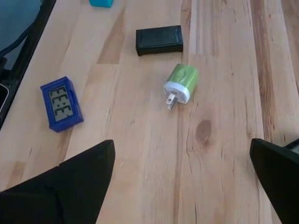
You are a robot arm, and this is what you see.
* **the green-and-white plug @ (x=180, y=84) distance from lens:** 22.0 centimeters
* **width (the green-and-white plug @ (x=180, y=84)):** 3.2 centimeters
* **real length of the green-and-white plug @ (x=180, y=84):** 5.5 centimeters
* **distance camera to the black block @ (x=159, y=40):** 26.6 centimeters
